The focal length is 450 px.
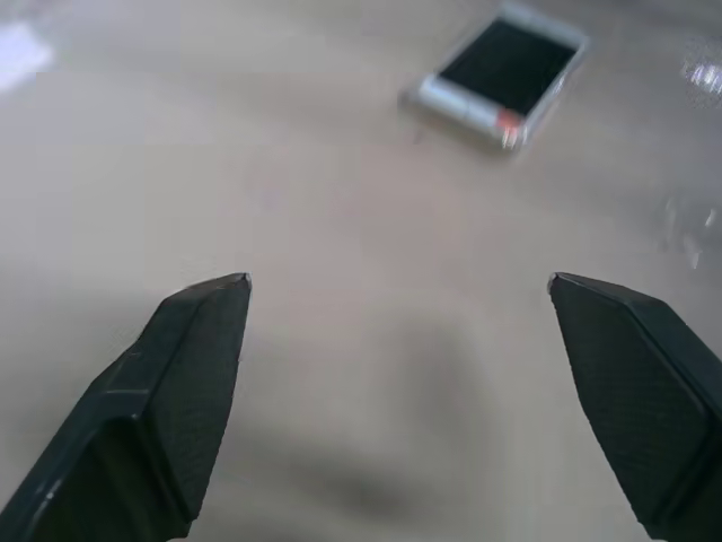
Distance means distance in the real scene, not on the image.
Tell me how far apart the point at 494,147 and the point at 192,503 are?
0.634 feet

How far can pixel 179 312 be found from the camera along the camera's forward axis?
0.239 feet

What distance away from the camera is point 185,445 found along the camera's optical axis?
0.066 metres

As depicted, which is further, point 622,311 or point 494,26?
point 494,26

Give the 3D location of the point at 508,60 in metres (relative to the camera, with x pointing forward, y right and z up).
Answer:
(0.245, 0.082, 0.118)

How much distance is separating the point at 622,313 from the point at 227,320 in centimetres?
7.0

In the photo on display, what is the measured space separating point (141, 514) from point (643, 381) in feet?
0.249

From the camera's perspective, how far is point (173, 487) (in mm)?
64

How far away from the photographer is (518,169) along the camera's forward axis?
0.204 meters

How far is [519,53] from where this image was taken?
0.250 meters

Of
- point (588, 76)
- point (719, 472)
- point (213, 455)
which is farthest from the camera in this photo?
point (588, 76)

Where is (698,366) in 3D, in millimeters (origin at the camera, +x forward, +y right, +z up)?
(61, 47, -13)

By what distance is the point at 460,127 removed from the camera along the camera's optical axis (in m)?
0.216

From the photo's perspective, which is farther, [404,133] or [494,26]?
[494,26]

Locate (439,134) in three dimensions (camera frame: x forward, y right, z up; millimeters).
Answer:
(212, 38, 66)

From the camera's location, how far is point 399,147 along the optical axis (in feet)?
0.673

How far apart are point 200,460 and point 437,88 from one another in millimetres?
205

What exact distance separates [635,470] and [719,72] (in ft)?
1.020

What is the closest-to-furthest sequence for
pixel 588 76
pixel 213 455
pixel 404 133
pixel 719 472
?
pixel 719 472 → pixel 213 455 → pixel 404 133 → pixel 588 76

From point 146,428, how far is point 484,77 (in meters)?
0.234

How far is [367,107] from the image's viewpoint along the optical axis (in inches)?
8.64

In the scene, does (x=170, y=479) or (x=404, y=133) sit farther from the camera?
(x=404, y=133)

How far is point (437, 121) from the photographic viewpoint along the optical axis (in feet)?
0.712
